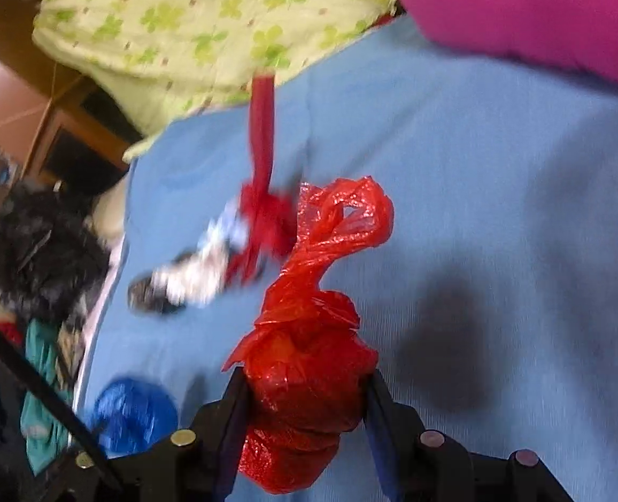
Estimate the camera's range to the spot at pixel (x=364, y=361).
10.7 cm.
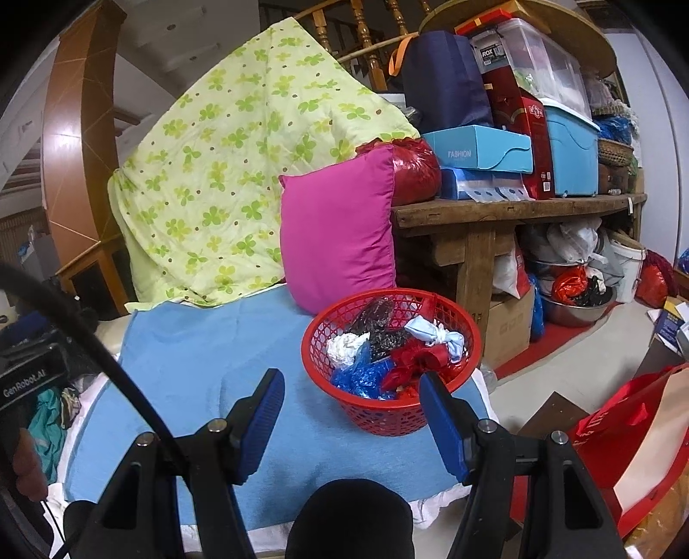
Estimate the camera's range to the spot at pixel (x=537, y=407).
68.7 cm.
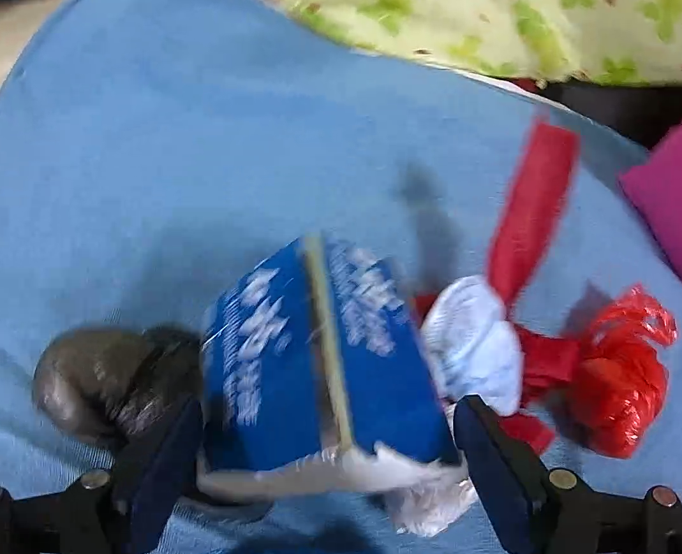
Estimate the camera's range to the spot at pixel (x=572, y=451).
16.1 cm.
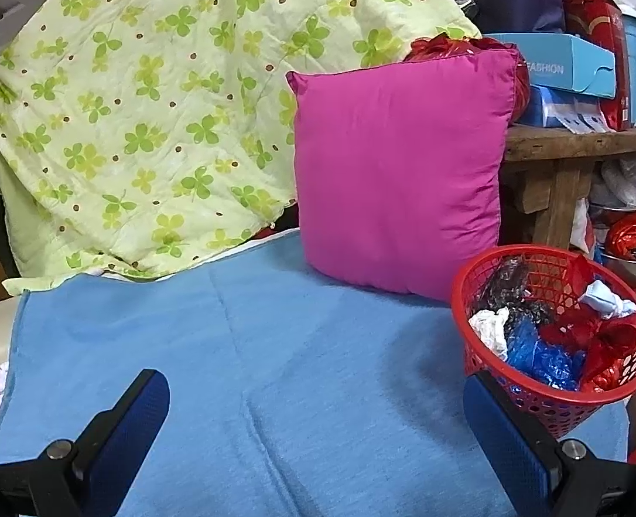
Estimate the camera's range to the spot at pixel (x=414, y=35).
56.2 cm.
